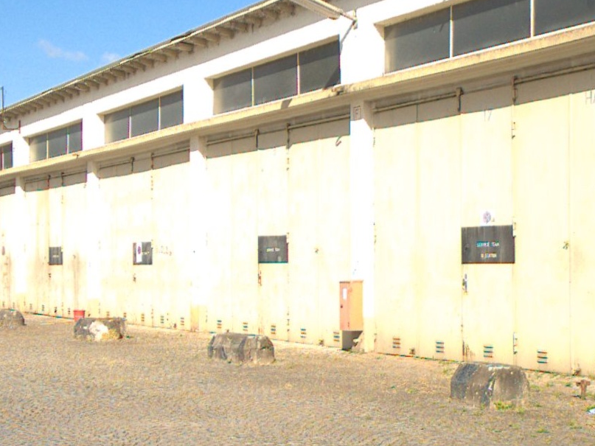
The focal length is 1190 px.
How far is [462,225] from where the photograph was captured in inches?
649

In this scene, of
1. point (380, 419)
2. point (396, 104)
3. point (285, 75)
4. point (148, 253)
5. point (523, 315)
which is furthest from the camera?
point (148, 253)

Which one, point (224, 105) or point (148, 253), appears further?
point (148, 253)

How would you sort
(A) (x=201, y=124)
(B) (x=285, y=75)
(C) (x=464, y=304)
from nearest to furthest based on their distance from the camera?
(C) (x=464, y=304) < (B) (x=285, y=75) < (A) (x=201, y=124)

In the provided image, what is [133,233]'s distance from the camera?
26930 millimetres

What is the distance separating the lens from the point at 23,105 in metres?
32.5

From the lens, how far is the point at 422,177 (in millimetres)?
17319

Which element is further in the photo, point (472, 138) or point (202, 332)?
point (202, 332)

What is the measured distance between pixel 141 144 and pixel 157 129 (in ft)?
1.78

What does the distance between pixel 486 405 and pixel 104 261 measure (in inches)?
700

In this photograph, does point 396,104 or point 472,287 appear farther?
point 396,104

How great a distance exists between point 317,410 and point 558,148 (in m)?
4.92

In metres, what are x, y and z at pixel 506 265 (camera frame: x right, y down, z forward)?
(2.75, 0.54, 15.66)

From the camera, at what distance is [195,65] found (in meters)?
23.8

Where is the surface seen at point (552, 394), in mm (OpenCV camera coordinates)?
(2805, 1798, 13106)

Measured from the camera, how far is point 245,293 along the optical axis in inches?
875

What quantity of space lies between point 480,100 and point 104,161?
14.0 meters

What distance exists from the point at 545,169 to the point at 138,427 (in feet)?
21.3

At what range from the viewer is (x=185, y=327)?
24.4 meters

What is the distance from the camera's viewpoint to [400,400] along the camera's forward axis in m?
12.7

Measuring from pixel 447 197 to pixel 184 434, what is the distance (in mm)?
7215

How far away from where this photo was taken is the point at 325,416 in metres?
11.7

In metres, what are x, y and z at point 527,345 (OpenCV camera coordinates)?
(2.96, 1.50, 15.30)
